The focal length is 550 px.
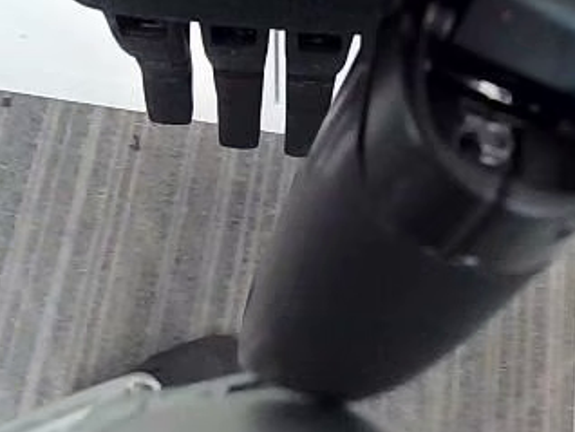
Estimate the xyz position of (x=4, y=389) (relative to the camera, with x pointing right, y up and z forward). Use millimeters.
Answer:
(-261, -157, 553)

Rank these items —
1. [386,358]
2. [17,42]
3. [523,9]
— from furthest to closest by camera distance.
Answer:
[17,42]
[386,358]
[523,9]

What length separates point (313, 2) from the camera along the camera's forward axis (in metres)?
0.067

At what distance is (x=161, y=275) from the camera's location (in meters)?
0.567

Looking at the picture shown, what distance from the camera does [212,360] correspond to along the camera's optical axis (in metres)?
0.556

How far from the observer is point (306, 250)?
0.068 m

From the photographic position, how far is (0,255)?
56.5 cm

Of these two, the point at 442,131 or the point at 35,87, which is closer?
the point at 442,131

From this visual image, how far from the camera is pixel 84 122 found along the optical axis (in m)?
0.580

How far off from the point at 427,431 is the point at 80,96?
50.8 centimetres

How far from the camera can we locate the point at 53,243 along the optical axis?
568mm

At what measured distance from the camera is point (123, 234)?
570mm

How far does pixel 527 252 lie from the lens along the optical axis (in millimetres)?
57

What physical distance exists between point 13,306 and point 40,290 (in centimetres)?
2.8

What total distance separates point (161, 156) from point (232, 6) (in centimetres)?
52.1

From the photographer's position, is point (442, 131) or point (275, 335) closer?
point (442, 131)

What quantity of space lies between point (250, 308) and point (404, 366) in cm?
2.8

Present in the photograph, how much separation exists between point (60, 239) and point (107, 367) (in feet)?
0.435

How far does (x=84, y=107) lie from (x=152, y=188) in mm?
114

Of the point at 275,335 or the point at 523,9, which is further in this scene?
the point at 275,335

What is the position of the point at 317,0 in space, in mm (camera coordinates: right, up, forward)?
(4, 27, 66)

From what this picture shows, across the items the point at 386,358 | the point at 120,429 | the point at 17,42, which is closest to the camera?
the point at 386,358

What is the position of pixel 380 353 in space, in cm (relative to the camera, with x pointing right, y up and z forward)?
(1.2, -1.8, 7.4)
